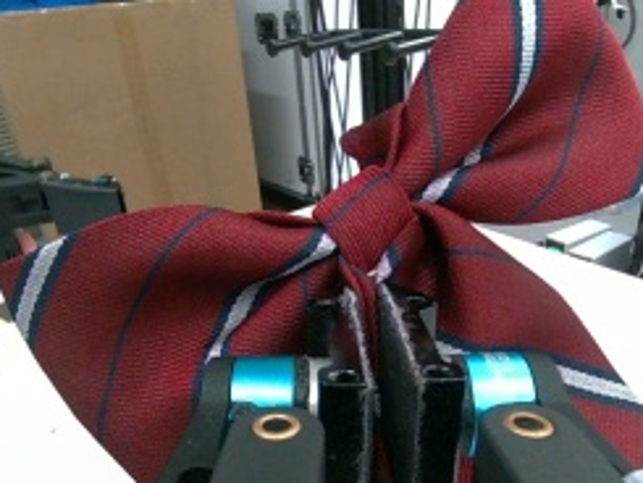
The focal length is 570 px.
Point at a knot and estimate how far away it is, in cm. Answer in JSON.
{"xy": [363, 213], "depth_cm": 10.4}
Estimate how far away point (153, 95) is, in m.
1.70
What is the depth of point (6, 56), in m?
1.47
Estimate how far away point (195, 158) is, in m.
1.86
